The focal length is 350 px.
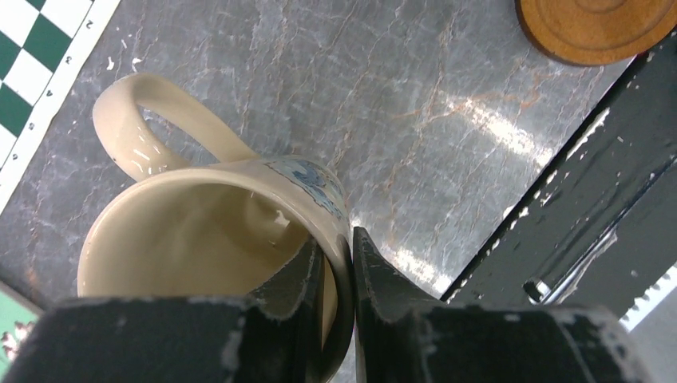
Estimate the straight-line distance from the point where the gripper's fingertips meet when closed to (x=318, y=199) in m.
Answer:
0.026

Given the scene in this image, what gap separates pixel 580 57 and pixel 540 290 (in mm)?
178

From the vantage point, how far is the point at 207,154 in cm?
29.9

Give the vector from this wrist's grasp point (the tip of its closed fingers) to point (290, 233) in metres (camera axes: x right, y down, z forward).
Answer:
(-0.029, 0.005, 0.048)

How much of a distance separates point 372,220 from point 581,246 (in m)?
0.165

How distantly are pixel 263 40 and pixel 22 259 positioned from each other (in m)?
0.327

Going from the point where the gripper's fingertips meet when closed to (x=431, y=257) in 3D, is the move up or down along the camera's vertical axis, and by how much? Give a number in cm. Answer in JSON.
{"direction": "down", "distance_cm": 3.5}

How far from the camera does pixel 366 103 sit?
27.4 centimetres

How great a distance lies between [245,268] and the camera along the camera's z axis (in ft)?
0.590

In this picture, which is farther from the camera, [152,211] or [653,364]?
[653,364]

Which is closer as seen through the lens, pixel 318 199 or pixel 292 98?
pixel 318 199

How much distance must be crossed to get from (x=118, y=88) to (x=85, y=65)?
0.778 ft

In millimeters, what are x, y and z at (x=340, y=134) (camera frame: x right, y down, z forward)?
(-3, -48, 281)

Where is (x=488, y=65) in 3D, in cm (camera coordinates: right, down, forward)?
(10.8, -9.6, 25.8)

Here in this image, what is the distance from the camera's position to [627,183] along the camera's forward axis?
10.09 inches

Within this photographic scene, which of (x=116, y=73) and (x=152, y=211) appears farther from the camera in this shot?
(x=116, y=73)

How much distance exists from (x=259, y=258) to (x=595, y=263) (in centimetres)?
25.4

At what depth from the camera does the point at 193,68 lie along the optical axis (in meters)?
0.289

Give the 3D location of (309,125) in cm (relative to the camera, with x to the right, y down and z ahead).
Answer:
(-2.9, -5.5, 28.3)

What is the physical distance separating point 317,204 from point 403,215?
6.75 inches

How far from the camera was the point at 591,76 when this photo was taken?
0.819 feet

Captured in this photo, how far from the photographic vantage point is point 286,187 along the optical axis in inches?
4.54

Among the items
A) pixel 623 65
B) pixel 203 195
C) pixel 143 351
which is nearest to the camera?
pixel 143 351

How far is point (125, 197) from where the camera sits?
10.5cm

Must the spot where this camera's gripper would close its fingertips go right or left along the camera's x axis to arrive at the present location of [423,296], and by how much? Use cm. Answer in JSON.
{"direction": "right", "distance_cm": 2.0}

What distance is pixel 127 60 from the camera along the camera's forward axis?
296 mm

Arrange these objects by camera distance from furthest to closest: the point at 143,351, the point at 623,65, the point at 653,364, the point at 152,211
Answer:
the point at 653,364 → the point at 623,65 → the point at 152,211 → the point at 143,351
